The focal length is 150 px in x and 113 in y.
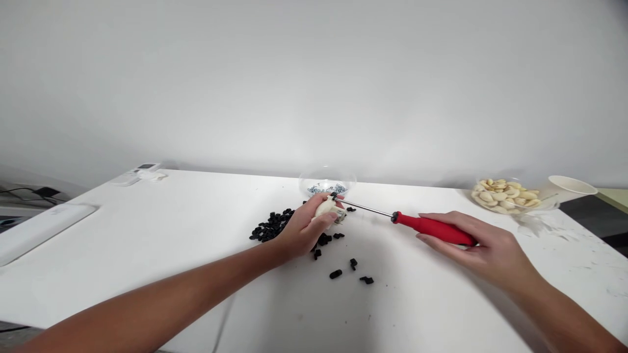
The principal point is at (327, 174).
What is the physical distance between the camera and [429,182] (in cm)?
51.1

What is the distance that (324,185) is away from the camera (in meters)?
0.43

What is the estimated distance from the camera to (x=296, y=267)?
26.2 cm

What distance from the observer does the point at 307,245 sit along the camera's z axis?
22.7 centimetres

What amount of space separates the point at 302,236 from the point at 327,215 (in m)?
0.05

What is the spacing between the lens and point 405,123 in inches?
19.35

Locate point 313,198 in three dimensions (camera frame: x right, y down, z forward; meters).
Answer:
(-0.024, 0.056, 0.272)

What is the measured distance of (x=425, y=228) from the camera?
0.23m

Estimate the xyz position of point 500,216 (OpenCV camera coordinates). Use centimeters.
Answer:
(39.4, 12.6, 34.9)

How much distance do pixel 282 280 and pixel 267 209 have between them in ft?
0.58

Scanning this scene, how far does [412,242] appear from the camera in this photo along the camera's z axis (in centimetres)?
29.9

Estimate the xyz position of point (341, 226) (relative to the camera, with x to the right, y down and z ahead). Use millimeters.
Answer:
(30, 145, 324)

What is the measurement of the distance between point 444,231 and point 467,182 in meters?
0.42

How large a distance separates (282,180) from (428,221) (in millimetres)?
367

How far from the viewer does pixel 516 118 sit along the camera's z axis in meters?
0.45

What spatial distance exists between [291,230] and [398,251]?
207mm

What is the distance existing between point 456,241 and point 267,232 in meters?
0.32

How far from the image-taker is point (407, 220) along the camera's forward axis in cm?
23.7
